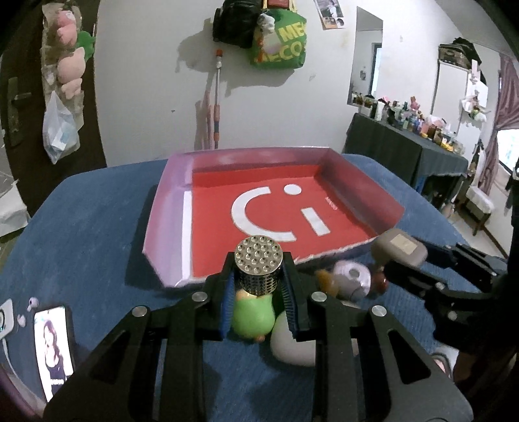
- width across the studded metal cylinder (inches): 0.9
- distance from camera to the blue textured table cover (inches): 10.0
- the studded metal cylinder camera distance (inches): 4.1
